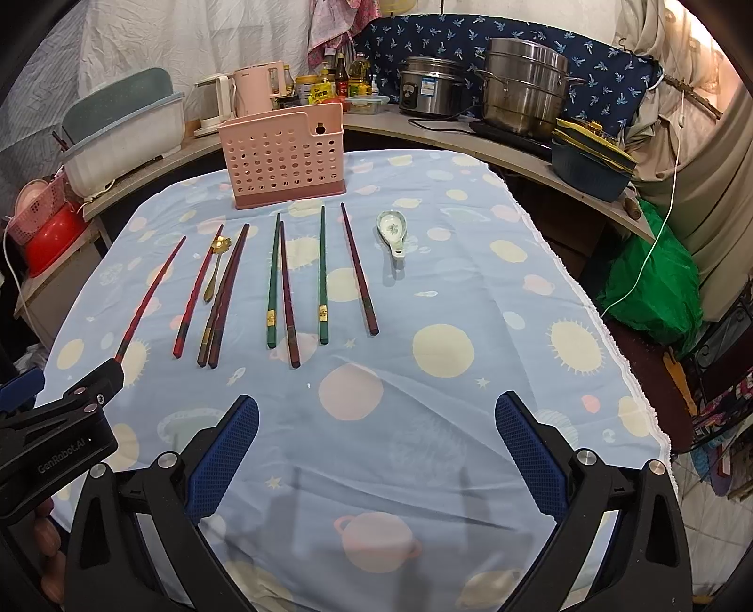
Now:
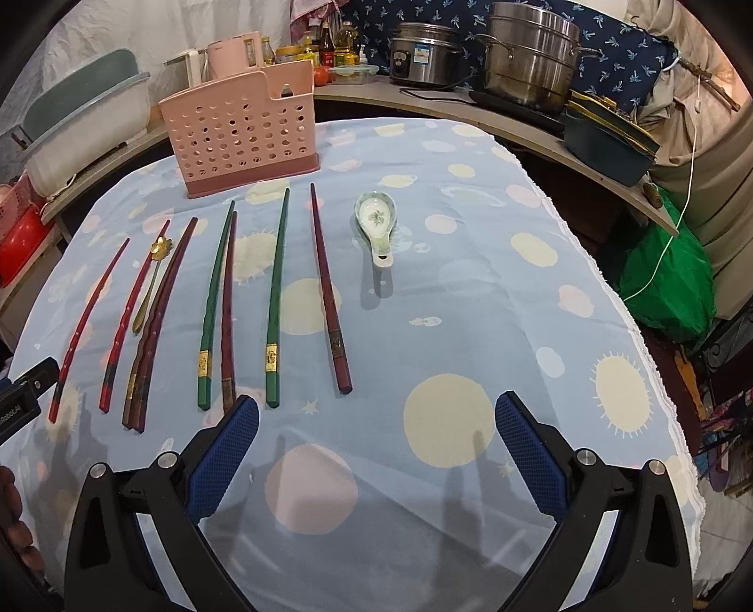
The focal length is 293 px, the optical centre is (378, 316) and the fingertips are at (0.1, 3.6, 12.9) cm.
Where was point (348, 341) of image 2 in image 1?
[375, 304]
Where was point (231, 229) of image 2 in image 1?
[281, 233]
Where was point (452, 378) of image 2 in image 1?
[445, 326]
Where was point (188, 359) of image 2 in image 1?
[255, 318]
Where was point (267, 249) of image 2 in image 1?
[311, 248]
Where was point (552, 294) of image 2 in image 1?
[519, 280]
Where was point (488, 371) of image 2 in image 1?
[469, 324]
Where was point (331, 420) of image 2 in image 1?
[364, 351]
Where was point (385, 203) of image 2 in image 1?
[399, 218]
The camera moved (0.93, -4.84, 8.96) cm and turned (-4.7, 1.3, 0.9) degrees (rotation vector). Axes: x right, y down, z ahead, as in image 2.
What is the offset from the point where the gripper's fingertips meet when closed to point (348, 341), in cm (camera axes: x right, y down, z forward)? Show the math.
Same point in image 1: (375, 304)
Lens distortion: small
With the camera's turn undone = (375, 304) rotated by (4.7, -1.3, -0.9) degrees = (368, 280)
Disparity in y = 280 − 341 = -61 px
Pixels from centre = 280 − 316 = -36 px
Depth = (focal length × move down − pixels from centre × move ahead) / disparity = (293 × (-4.84) − (-36) × 8.96) / (-61) = (-1418.12 − (-322.56)) / (-61) = -1095.56 / (-61) = 18.0 cm
Right of the camera = (x − centre x) × depth / focal length = (348 − 378) × 18.0 / 293 = -1.8 cm
Down from the camera = (y − centre y) × depth / focal length = (341 − 316) × 18.0 / 293 = 1.5 cm
Offset = (right, down, depth) − fingertips = (-1.8, 1.5, 18.0) − (0.1, 3.6, 12.9) = (-1.9, -2.1, 5.1) cm
If I closed now, would that point be between the fingertips? no
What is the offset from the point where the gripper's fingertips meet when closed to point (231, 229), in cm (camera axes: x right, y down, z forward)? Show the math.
Same point in image 1: (281, 233)
Lens distortion: too large to triangulate
Depth by eye ≈ 25.6 cm
Right of the camera ≈ -14.7 cm
Down from the camera ≈ -8.6 cm
Offset = (right, down, depth) − fingertips = (-14.7, -8.6, 25.6) − (0.1, 3.6, 12.9) = (-14.8, -12.2, 12.7) cm
If I closed now, would that point be between the fingertips? no
